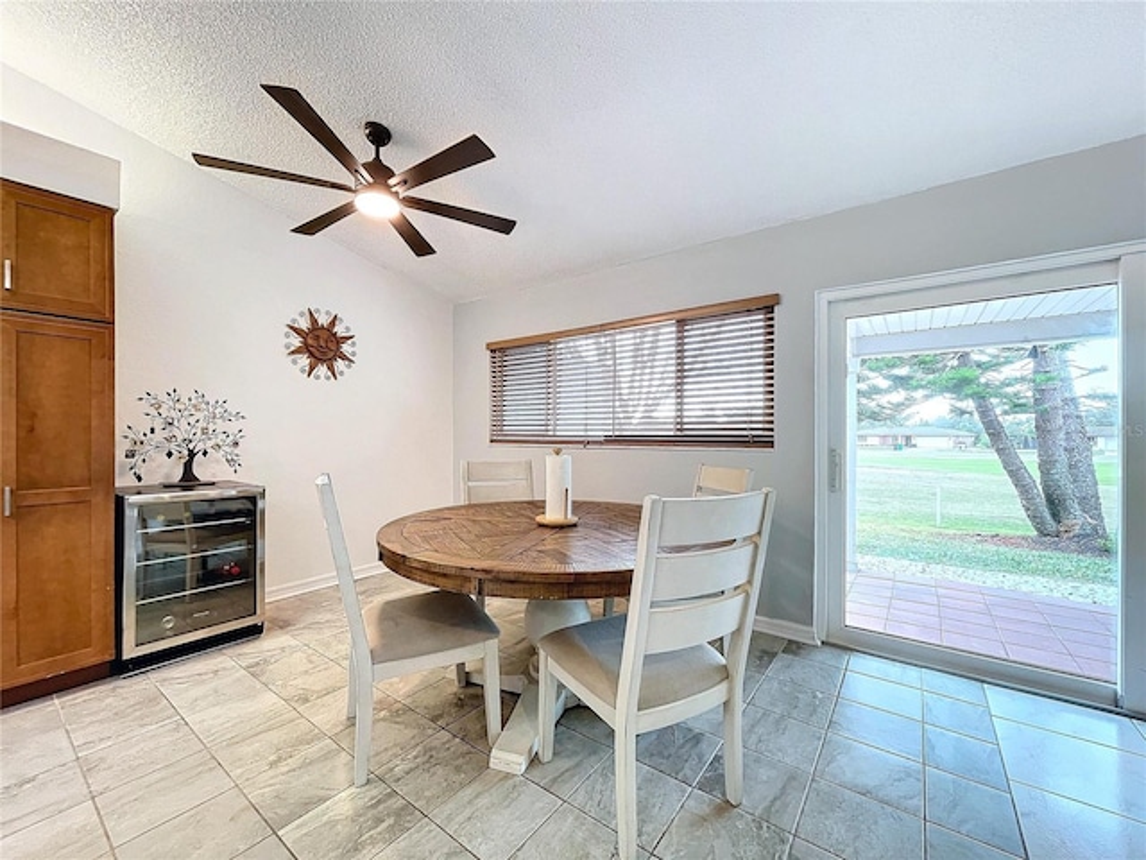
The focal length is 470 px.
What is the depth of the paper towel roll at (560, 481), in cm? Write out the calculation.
Edges: (558, 447), (558, 523)
Real size ≈ 32.4 cm
Size in the image = 523 - 447 = 76 px
Depth = focal length × real size / size in the image = 470 × 32.4 / 76 = 200.4 cm
